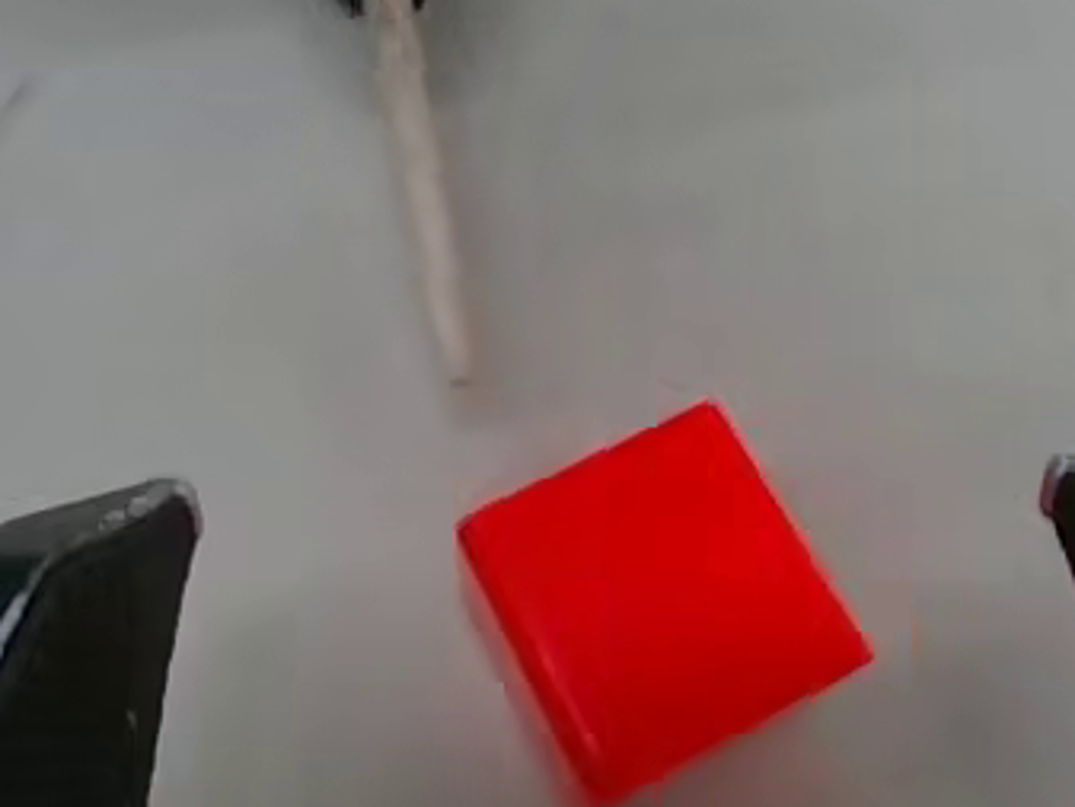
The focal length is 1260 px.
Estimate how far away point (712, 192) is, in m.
0.16
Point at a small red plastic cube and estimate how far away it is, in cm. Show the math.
Position in the image: (665, 604)
Endpoints: (592, 457), (732, 737)
Apparent size = sqrt((732 - 592)^2 + (737 - 457)^2) = 313 px
True size: about 2.8 cm
Depth = focal length * true size / apparent size = 1260 * 2.8 / 313 = 11.3 cm
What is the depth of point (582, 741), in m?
0.10
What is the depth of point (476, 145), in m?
0.16
